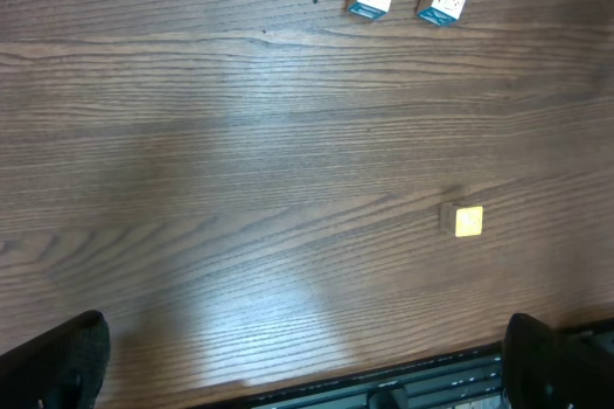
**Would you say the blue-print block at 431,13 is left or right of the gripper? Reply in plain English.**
To center on the blue-print block at 431,13, the arm must translate right.

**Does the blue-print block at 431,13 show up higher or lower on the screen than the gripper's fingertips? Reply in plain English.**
In the image, the blue-print block at 431,13 appears higher than the gripper's fingertips.

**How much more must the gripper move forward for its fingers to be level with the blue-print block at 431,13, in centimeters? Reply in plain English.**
Depth-wise, along the approach, the blue-print block at 431,13 lies in front of the fingers by 31.6 cm.

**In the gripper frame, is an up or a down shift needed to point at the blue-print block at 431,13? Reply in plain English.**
To aim directly at the blue-print block at 431,13, the end effector must shift, in its own frame, up.

